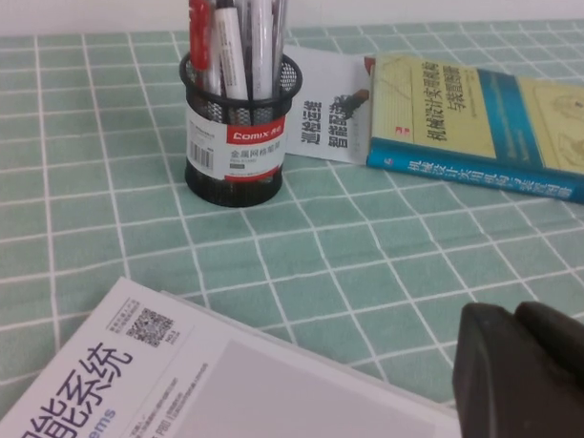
Of point [459, 279] and point [363, 154], which is a longer way from the camera?
A. point [459, 279]
B. point [363, 154]
B
What is the true 3D distance from point [206, 334] to the holder near [235, 141]?
A. 0.310 m
B. 0.149 m
B
Which is farther out, point [321, 144] or the holder near [235, 141]?
A. the holder near [235, 141]
B. point [321, 144]
B
ok so point [206, 334] and point [477, 217], which one is further away from the camera in this shot
A. point [206, 334]
B. point [477, 217]
B
Length of the straight line joining point [19, 187] and point [321, 144]?
A. 0.080 m
B. 0.145 m
C. 0.265 m
C
In this picture, how far from the camera is point [19, 187]?
A. 1.418 m
B. 0.458 m
C. 0.806 m
D. 2.497 m
B
what is distance of point [324, 60] to the camera
A. 0.334 m
B. 0.080 m
C. 0.163 m
D. 0.684 m
D
